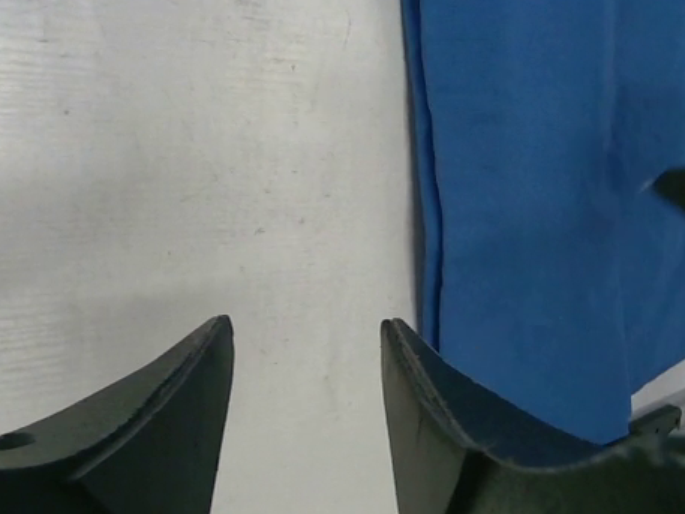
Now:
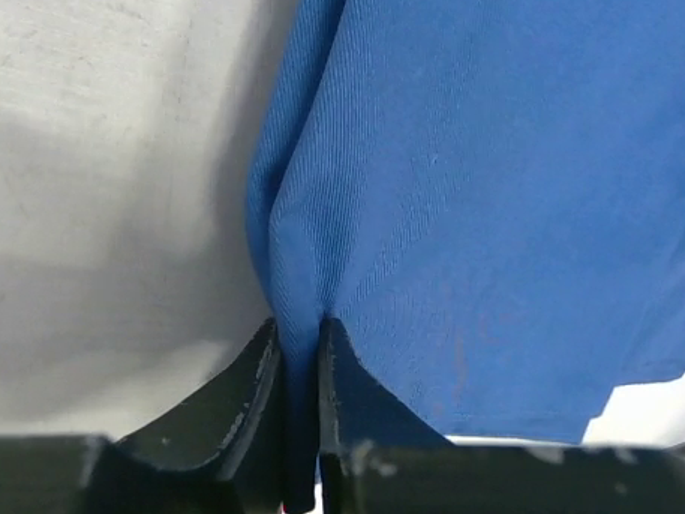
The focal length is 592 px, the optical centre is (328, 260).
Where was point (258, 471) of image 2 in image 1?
on the gripper
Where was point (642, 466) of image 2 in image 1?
on the gripper
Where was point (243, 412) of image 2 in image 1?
on the gripper
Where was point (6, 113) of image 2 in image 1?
out of view
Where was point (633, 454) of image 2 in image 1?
on the gripper
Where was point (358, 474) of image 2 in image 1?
on the gripper
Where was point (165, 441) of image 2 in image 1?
on the gripper
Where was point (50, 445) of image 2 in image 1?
on the gripper
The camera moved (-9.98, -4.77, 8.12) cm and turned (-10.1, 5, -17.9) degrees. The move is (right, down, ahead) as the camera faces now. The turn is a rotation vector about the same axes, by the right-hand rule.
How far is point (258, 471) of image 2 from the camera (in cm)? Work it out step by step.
Same point in image 1: it moves with the camera, so can't triangulate
Depth ≈ 7.8 cm
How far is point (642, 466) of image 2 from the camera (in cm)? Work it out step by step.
Same point in image 1: it moves with the camera, so can't triangulate
Depth ≈ 3.2 cm
